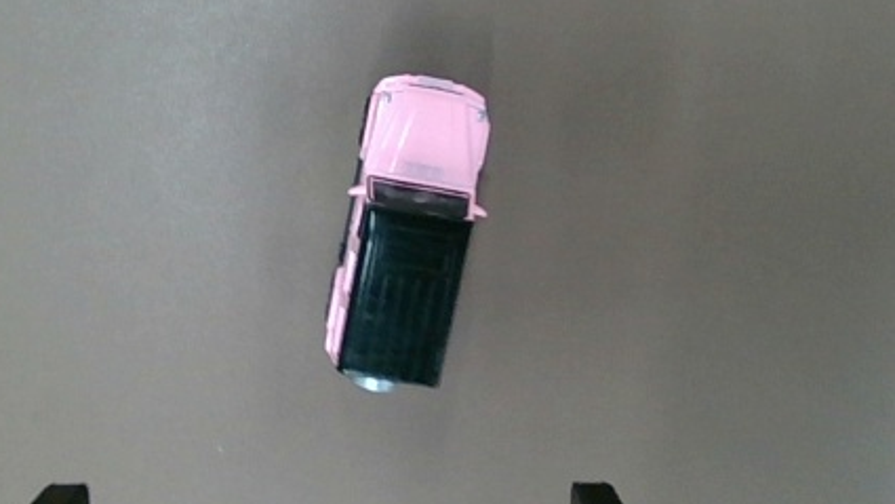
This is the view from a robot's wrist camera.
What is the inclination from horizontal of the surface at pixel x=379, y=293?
4°

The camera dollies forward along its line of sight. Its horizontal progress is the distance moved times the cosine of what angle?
73°

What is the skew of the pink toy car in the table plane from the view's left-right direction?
76°

